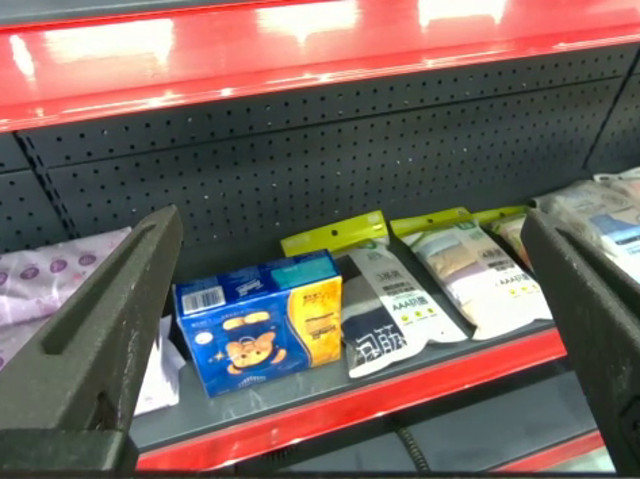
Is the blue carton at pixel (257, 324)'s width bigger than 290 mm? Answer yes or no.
No

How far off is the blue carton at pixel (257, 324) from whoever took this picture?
439 mm

